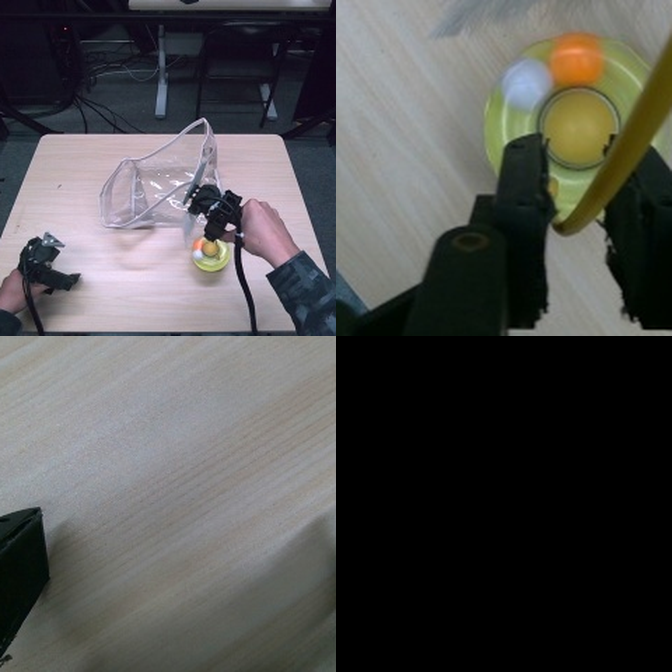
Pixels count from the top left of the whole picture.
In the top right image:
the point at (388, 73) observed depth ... 0.246 metres
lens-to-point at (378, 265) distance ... 0.271 metres
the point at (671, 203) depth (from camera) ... 0.078 metres
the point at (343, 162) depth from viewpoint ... 0.257 metres
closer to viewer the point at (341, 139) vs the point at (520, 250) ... The point at (520, 250)
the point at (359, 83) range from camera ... 0.248 metres
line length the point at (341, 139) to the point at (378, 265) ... 0.076 metres
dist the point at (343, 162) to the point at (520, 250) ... 0.200 metres
